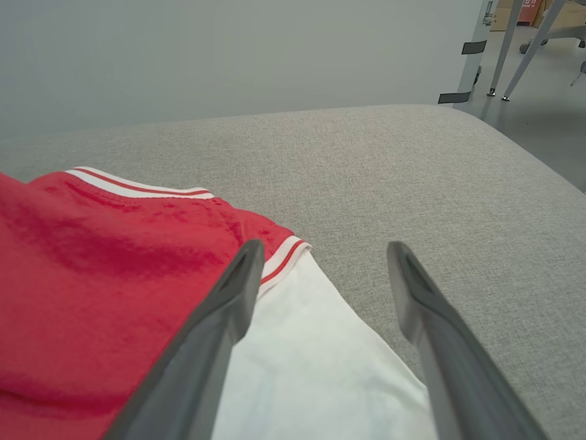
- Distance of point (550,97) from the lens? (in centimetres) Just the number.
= 149.5
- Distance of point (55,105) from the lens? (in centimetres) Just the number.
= 57.1
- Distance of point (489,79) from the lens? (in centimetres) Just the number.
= 164.0
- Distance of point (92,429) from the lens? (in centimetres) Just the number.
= 12.9
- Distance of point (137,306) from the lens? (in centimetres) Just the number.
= 16.4
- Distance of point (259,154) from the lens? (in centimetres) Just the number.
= 29.8
